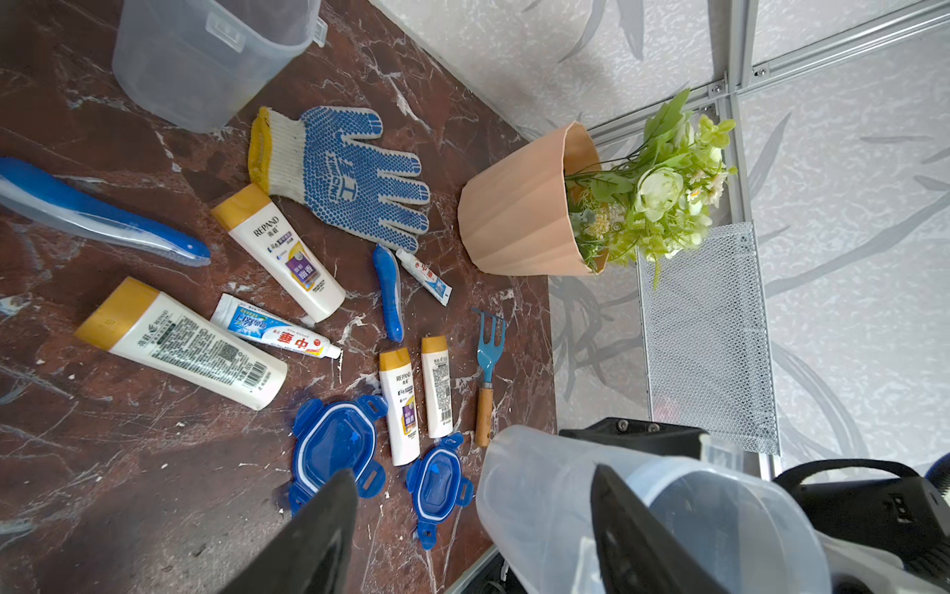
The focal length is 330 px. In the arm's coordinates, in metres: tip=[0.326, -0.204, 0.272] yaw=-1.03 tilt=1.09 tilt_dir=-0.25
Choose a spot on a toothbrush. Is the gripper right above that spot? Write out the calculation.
Toothbrush: pixel (104, 225)
Spot straight below the gripper: (187, 414)
Gap right in the image ≈ -0.061 m
Gap up in the image ≈ 0.114 m
Image right, in the arm's axes = (cos(yaw), sin(yaw)) = (cos(-1.03), sin(-1.03)) = (0.515, -0.857)
Image up, in the arm's axes = (-sin(yaw), cos(yaw)) = (0.857, 0.515)
Move = gap right × image right + gap up × image up = -0.061 × (0.515, -0.857) + 0.114 × (0.857, 0.515) = (0.066, 0.111) m
New position = tip + move = (0.326, -0.204) + (0.066, 0.111) = (0.392, -0.093) m
Distance to move = √(0.066² + 0.111²) = 0.129 m
Lined up (within 0.02 m)? 0.129 ≥ 0.02, so no
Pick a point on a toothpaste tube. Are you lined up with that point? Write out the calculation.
Toothpaste tube: pixel (242, 318)
Spot straight below the gripper: (187, 414)
Gap right in the image ≈ 0.024 m
Gap up in the image ≈ 0.069 m
Image right, in the arm's axes = (cos(yaw), sin(yaw)) = (cos(-1.03), sin(-1.03)) = (0.515, -0.857)
Image up, in the arm's axes = (-sin(yaw), cos(yaw)) = (0.857, 0.515)
Move = gap right × image right + gap up × image up = 0.024 × (0.515, -0.857) + 0.069 × (0.857, 0.515) = (0.071, 0.015) m
New position = tip + move = (0.326, -0.204) + (0.071, 0.015) = (0.397, -0.189) m
Distance to move = √(0.071² + 0.015²) = 0.073 m
Lined up (within 0.02 m)? 0.073 ≥ 0.02, so no
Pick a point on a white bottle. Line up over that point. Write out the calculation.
White bottle: pixel (394, 360)
Spot straight below the gripper: (187, 414)
Gap right in the image ≈ 0.171 m
Gap up in the image ≈ 0.040 m
Image right, in the arm's axes = (cos(yaw), sin(yaw)) = (cos(-1.03), sin(-1.03)) = (0.515, -0.857)
Image up, in the arm's axes = (-sin(yaw), cos(yaw)) = (0.857, 0.515)
Move = gap right × image right + gap up × image up = 0.171 × (0.515, -0.857) + 0.040 × (0.857, 0.515) = (0.122, -0.126) m
New position = tip + move = (0.326, -0.204) + (0.122, -0.126) = (0.448, -0.330) m
Distance to move = √(0.122² + (-0.126)²) = 0.175 m
Lined up before moving (within 0.02 m)? 0.175 ≥ 0.02, so no
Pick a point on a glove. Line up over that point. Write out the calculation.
Glove: pixel (308, 162)
Spot straight below the gripper: (187, 414)
Gap right in the image ≈ 0.062 m
Gap up in the image ≈ 0.217 m
Image right, in the arm's axes = (cos(yaw), sin(yaw)) = (cos(-1.03), sin(-1.03)) = (0.515, -0.857)
Image up, in the arm's axes = (-sin(yaw), cos(yaw)) = (0.857, 0.515)
Move = gap right × image right + gap up × image up = 0.062 × (0.515, -0.857) + 0.217 × (0.857, 0.515) = (0.218, 0.059) m
New position = tip + move = (0.326, -0.204) + (0.218, 0.059) = (0.544, -0.145) m
Distance to move = √(0.218² + 0.059²) = 0.226 m
Lined up before moving (within 0.02 m)? 0.226 ≥ 0.02, so no
